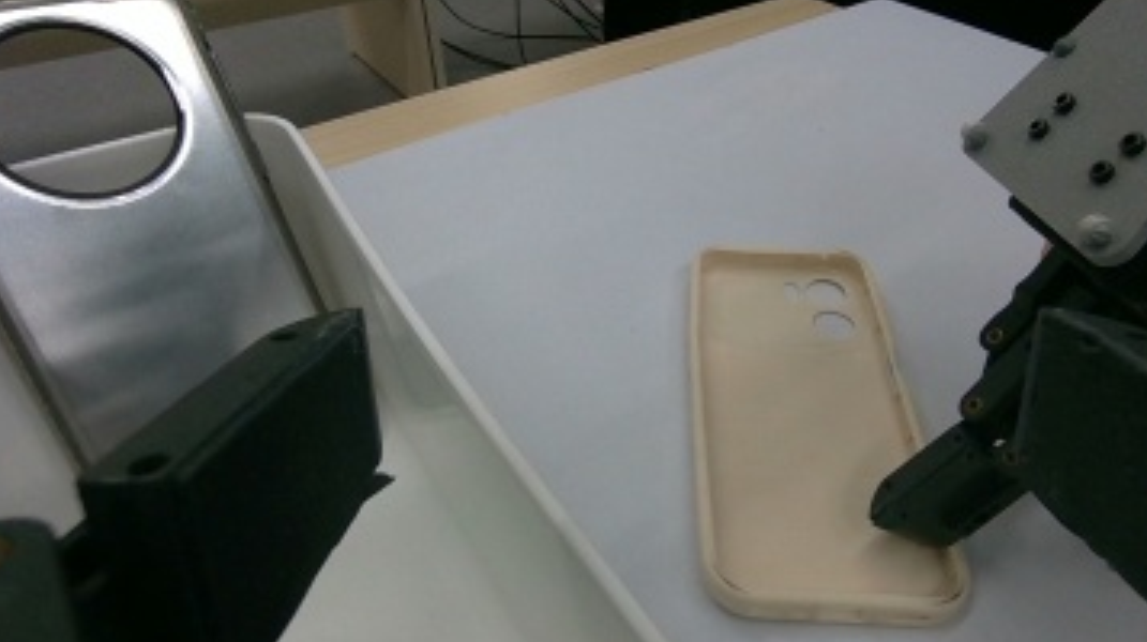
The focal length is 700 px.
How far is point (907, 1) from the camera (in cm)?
120.5
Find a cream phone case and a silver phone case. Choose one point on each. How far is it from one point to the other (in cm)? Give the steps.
Cream phone case: at (804, 415), depth ≈ 26.6 cm
Silver phone case: at (114, 203), depth ≈ 20.9 cm
Offset in the image plane ≈ 23.4 cm
Depth offset = 26.6 − 20.9 = 5.7 cm
Straight-line distance = √(offset in the image plane² + depth offset²) = √(23.4² + 5.7²) = 24.1 cm
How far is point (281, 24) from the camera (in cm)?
223.3
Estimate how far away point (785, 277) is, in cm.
32.8
